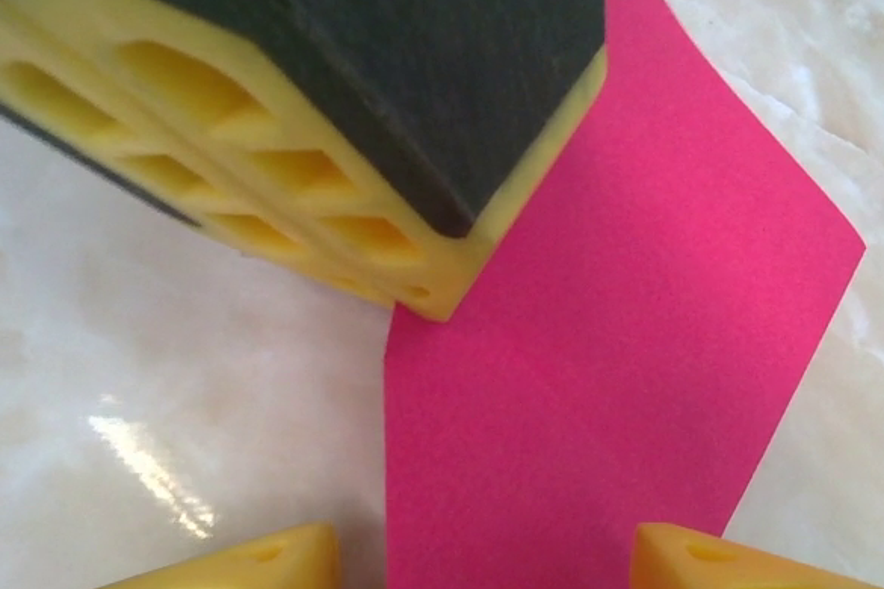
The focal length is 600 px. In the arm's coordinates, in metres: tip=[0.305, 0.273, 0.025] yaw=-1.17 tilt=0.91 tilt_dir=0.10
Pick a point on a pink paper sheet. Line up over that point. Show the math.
Pink paper sheet: pixel (609, 381)
Spot straight below the gripper: (455, 556)
Gap right in the image ≈ 0.034 m
Gap up in the image ≈ 0.037 m
Image right, in the arm's axes = (cos(yaw), sin(yaw)) = (cos(-1.17), sin(-1.17)) = (0.390, -0.921)
Image up, in the arm's axes = (-sin(yaw), cos(yaw)) = (0.921, 0.390)
Move = gap right × image right + gap up × image up = 0.034 × (0.390, -0.921) + 0.037 × (0.921, 0.390) = (0.047, -0.017) m
Goal = tip + move = (0.305, 0.273) + (0.047, -0.017) = (0.352, 0.256) m
Length of the move = √(0.047² + (-0.017)²) = 0.050 m
Already lined up (within 0.02 m)? 0.050 ≥ 0.02, so no
